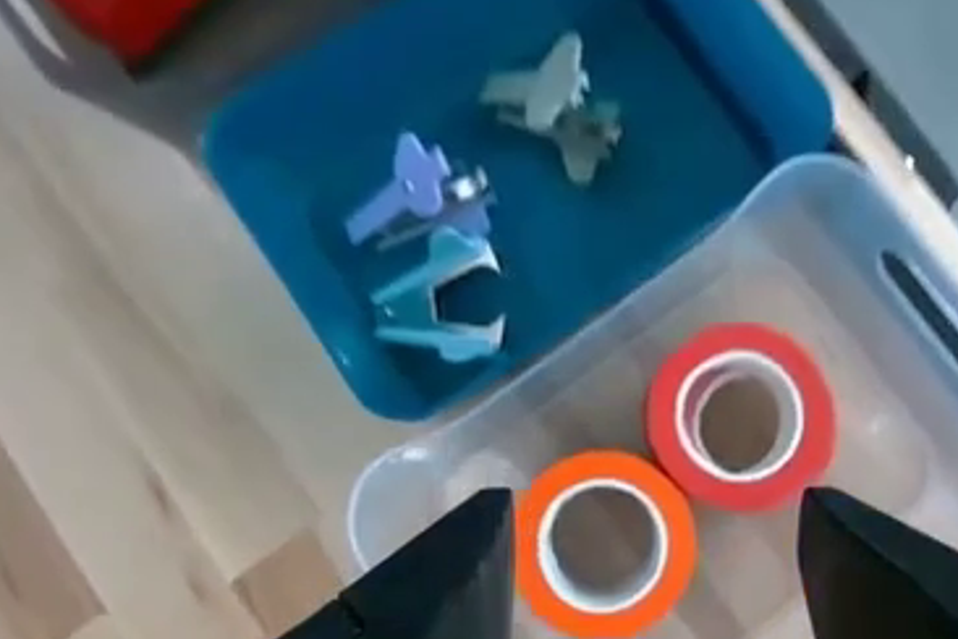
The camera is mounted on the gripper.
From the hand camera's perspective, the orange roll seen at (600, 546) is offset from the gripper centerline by 109 mm down.
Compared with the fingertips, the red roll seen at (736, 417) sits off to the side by 41 mm right.
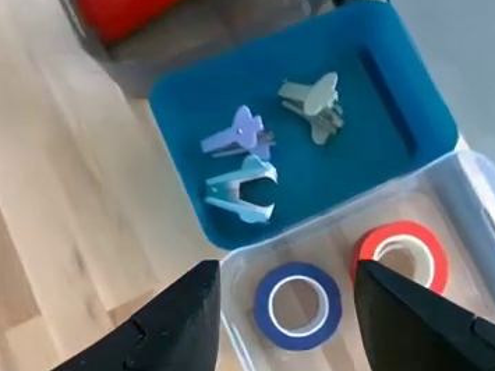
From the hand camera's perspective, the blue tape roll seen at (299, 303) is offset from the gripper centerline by 135 mm down.
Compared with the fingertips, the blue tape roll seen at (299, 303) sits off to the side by 25 mm right.
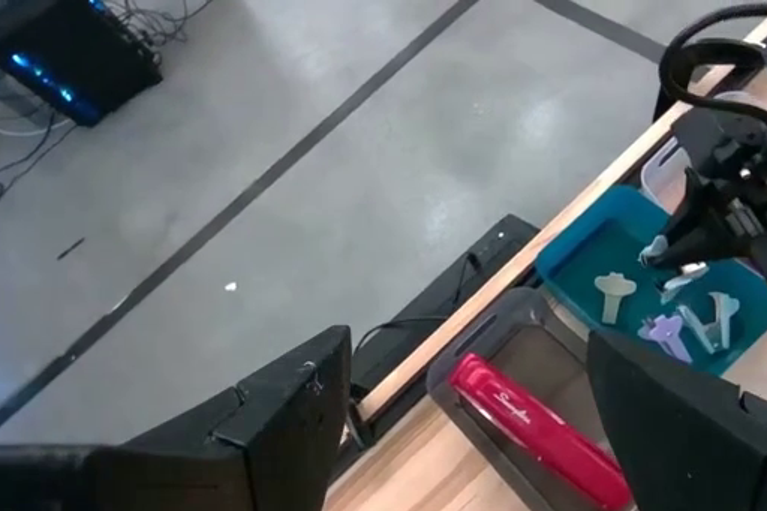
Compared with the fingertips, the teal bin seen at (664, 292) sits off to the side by 225 mm right.
